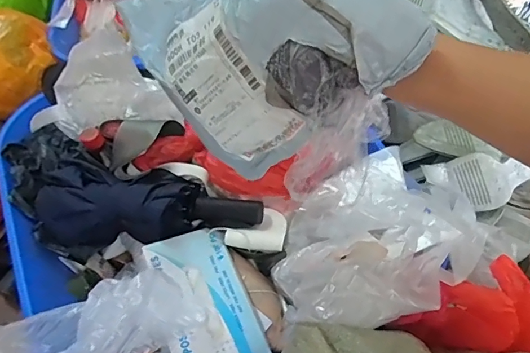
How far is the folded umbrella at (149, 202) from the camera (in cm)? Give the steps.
Endpoints: (34, 207), (263, 207)
True size: about 32.1 cm
Size in the image = 263 - 34 = 229 px
Focal length: about 430 px
Distance from the camera = focal length * true size / size in the image = 430 * 32.1 / 229 = 60.3 cm
